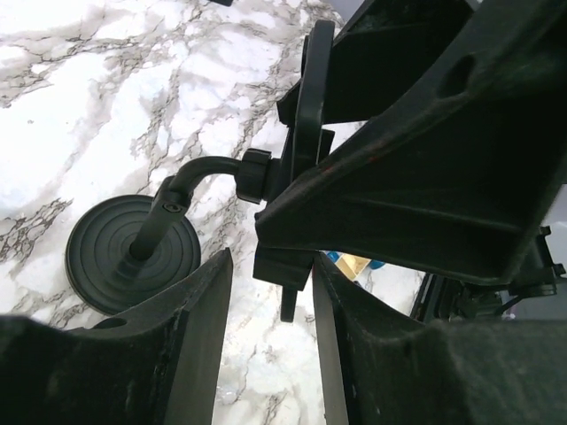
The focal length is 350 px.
> Am I right that the surface at <238, 150> is closer to the camera than the bent stem at <190, 181>, or not? True or false?
False
> Am I right that the surface at <420, 214> is closer to the camera than the surface at <537, 103>, or not? True or false?
False
> Am I right that the surface at <210, 386> is closer to the camera than the surface at <539, 173>, or not? True or false?
False
> Am I right that the surface at <376, 226> is closer to the camera than the surface at <170, 231>, or not? True or false?
True
> Judging from the image, how far is the bent stem at <190, 181> from the surface at <420, 214>?
Roughly 4.8 inches
> How far is the surface at <376, 226> located from the surface at <210, 386>?
Roughly 2.8 inches
> Checking: how far is the surface at <238, 150> from the surface at <539, 173>?
Roughly 14.0 inches
